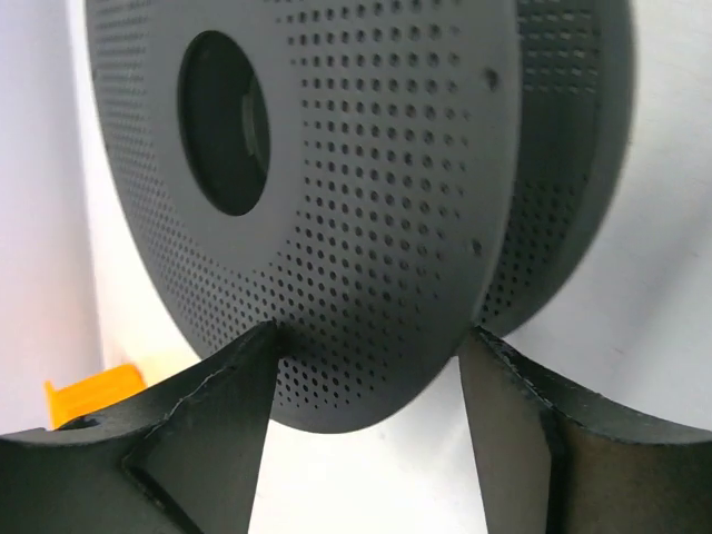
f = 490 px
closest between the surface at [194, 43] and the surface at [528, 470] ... The surface at [528, 470]
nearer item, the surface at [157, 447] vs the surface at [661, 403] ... The surface at [157, 447]
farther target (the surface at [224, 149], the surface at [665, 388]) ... The surface at [224, 149]
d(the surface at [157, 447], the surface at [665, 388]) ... 0.131 m
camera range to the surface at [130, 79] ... 0.179 m
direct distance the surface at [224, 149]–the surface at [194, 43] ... 0.037 m
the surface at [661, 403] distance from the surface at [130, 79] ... 0.206 m
